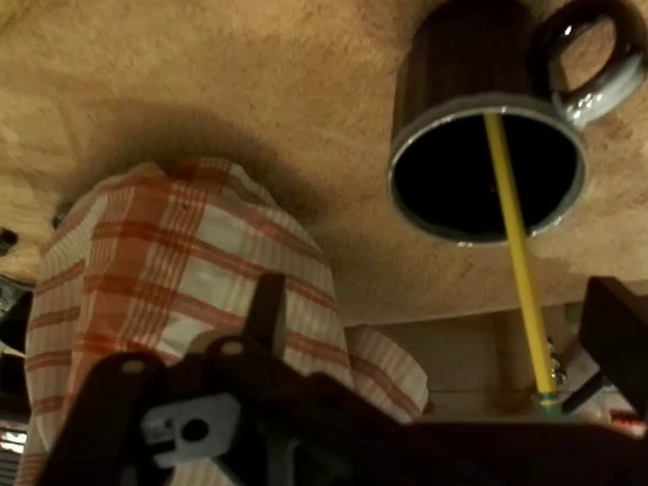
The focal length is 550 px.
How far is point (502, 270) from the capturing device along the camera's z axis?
391 mm

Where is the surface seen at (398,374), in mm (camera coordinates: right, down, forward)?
(45, 80, 338)

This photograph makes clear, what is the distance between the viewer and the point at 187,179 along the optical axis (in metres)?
0.32

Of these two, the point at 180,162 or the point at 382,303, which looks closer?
the point at 180,162

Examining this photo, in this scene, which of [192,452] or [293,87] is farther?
[293,87]

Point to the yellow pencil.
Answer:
[521,271]

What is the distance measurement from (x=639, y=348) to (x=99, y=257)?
0.799ft

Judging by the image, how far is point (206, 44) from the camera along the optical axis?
0.913ft

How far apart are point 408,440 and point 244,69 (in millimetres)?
244

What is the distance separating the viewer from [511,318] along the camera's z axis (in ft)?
1.50

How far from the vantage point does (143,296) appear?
268mm

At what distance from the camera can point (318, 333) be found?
0.30 m

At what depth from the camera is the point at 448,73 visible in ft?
0.67

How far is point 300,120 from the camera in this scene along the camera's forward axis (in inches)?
12.14

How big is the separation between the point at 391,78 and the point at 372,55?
0.02 m

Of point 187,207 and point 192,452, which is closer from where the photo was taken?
point 192,452

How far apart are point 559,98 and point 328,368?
7.04 inches

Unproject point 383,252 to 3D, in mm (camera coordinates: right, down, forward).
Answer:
(43, 7, 393)
